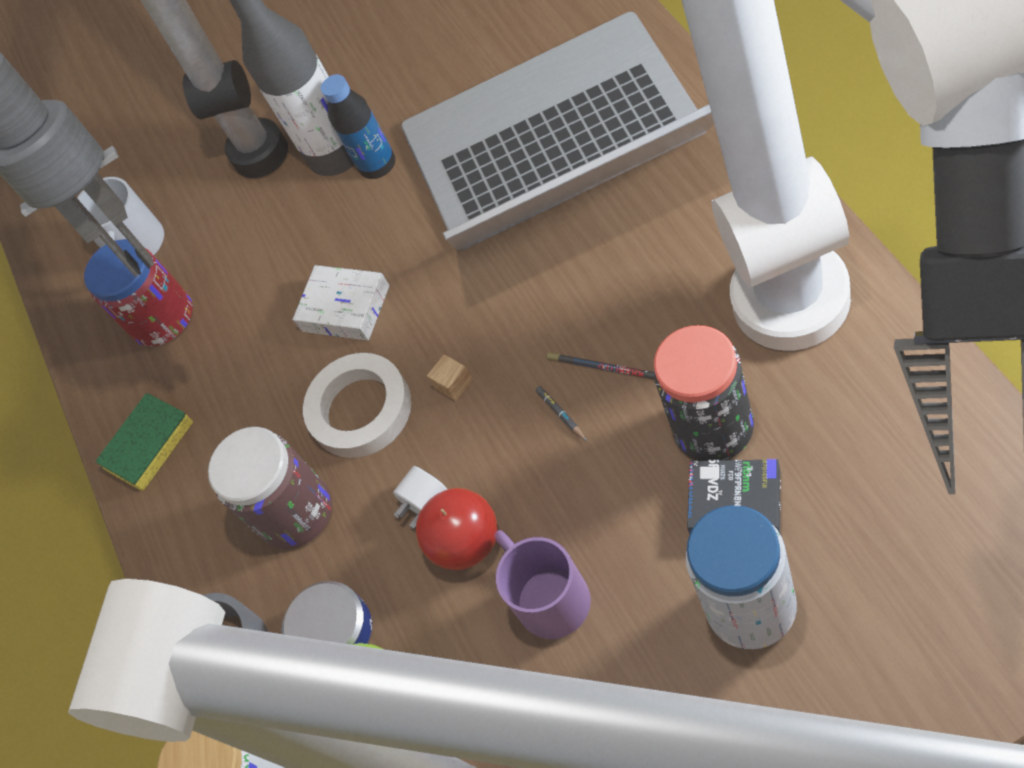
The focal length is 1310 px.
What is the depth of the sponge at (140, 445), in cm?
142.8
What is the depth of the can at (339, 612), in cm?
132.6
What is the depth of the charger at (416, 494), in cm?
135.9
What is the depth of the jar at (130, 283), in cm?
148.1
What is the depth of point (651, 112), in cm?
151.0
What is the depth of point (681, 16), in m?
2.492
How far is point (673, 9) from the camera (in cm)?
250.5
